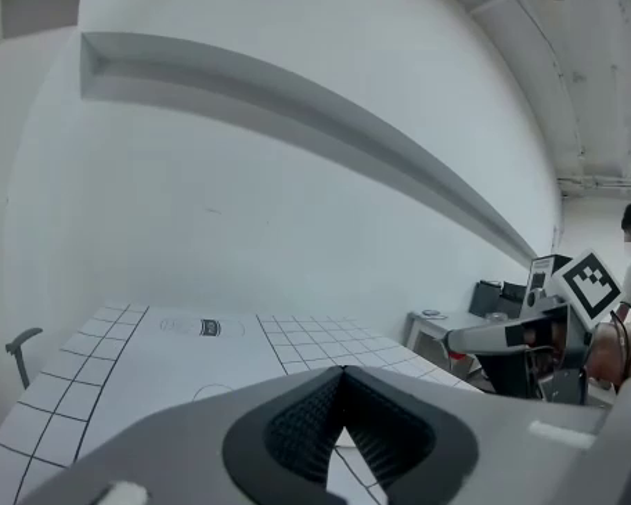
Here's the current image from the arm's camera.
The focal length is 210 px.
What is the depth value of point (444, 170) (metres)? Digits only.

0.892

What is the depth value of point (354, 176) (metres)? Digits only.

0.758

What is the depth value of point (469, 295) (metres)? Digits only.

1.185

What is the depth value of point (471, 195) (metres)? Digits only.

0.996

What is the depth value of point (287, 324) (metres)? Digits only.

0.640

